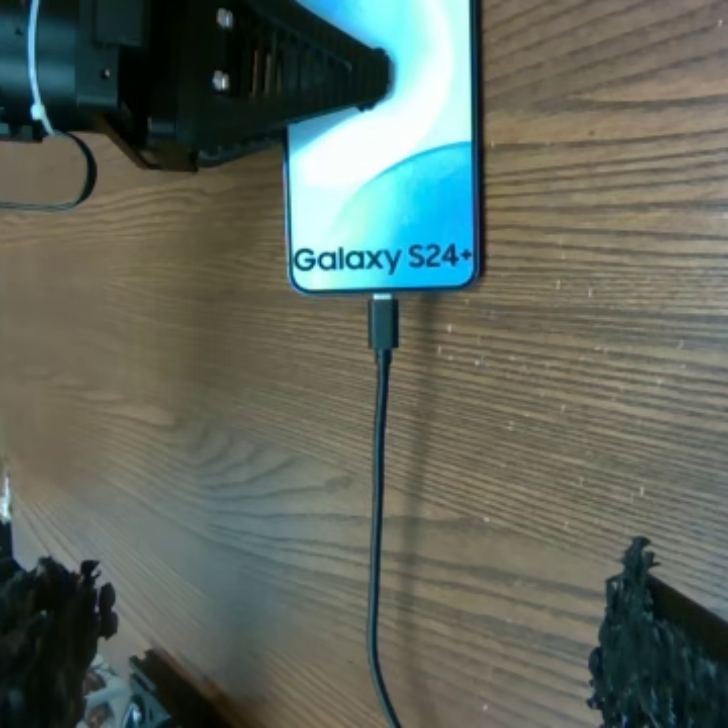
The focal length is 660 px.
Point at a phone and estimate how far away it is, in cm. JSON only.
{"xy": [383, 162], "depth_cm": 26.0}
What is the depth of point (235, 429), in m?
0.41
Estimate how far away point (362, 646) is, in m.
0.34
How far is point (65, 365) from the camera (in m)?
0.63
